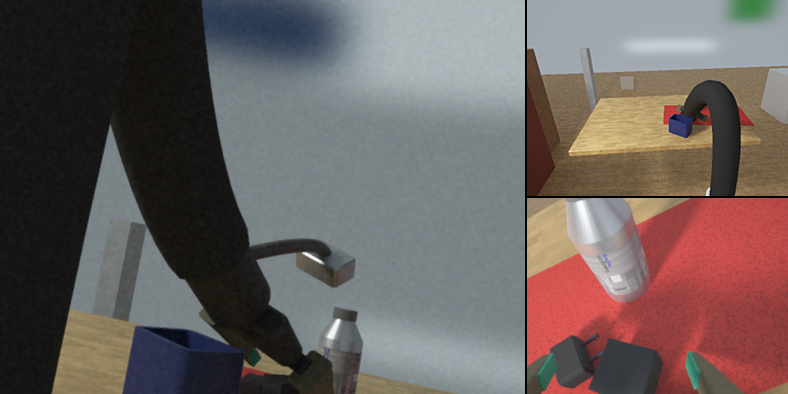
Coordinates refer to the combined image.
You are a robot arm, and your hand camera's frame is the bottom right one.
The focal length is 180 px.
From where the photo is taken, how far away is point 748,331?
0.16m

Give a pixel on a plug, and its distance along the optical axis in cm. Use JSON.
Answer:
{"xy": [574, 361], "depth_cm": 13.7}

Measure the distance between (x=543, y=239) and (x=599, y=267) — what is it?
0.23 meters

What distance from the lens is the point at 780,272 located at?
0.18 meters

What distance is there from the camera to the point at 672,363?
150mm

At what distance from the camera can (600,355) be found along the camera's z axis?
0.15 metres

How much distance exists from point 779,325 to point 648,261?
0.471 feet

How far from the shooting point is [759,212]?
23.4 centimetres

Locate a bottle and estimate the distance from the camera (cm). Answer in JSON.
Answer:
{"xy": [603, 232], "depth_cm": 12.5}

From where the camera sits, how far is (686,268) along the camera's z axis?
206mm

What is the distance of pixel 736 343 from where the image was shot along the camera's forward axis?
15.3cm

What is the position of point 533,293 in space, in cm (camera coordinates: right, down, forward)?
(-17.2, -0.4, 22.6)

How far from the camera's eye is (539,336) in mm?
186

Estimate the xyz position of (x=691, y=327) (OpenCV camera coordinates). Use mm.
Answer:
(30, 29, 167)

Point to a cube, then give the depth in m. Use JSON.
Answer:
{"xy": [627, 374], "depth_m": 0.113}
